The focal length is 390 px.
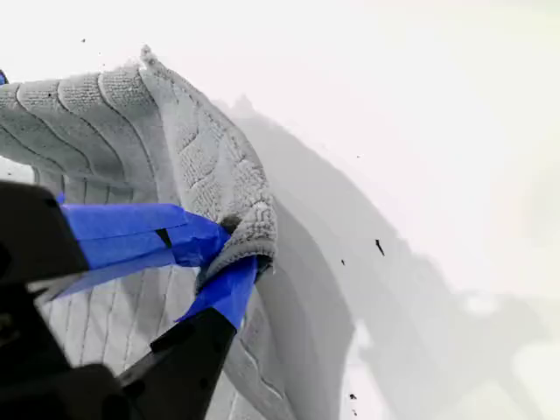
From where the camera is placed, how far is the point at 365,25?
20.1 cm

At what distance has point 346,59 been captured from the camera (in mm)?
206

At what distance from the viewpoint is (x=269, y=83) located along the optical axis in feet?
0.737

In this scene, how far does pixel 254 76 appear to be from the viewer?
228 millimetres

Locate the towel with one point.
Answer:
(114, 114)

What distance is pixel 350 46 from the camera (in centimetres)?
20.5

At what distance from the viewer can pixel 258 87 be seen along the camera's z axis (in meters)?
0.227
